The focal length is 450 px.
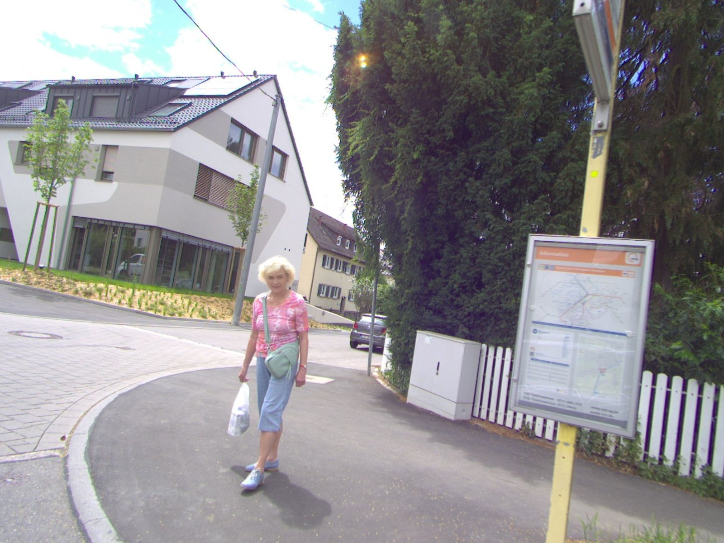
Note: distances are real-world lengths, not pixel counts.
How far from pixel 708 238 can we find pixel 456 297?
3.53 metres

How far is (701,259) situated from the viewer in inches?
283

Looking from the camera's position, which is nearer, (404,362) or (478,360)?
(478,360)

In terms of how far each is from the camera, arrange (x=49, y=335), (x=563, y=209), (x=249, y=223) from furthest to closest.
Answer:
1. (x=249, y=223)
2. (x=49, y=335)
3. (x=563, y=209)

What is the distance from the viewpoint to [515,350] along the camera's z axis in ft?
19.4

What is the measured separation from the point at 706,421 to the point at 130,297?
16.3m

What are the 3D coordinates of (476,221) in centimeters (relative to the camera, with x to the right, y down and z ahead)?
(169, -71, 648)

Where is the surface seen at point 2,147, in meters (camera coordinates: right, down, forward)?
(-19.54, -6.51, 25.92)

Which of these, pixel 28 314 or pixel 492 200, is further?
pixel 28 314

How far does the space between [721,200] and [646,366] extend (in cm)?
712

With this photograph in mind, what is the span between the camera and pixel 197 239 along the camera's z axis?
76.4 ft

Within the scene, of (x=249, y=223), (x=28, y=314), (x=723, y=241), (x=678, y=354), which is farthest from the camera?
(x=249, y=223)

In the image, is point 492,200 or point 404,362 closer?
point 492,200

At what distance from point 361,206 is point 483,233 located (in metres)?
2.90

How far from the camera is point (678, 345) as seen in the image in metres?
4.40

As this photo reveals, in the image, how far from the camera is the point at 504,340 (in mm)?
6066

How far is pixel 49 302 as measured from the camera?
13682 millimetres

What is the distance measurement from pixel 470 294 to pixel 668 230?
134 inches

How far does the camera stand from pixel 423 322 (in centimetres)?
751

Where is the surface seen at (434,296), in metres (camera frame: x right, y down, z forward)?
(1.24, 0.41, 7.48)

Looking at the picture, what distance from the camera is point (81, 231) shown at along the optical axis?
2341cm

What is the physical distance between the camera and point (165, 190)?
69.2ft

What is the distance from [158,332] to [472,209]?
9171 mm
